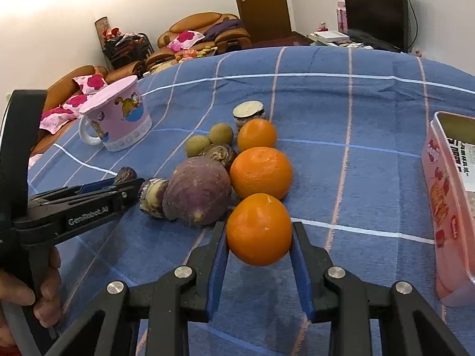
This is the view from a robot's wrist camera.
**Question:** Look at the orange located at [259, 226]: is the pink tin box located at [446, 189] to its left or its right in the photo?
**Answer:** Right

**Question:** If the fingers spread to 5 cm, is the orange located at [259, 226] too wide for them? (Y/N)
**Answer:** N

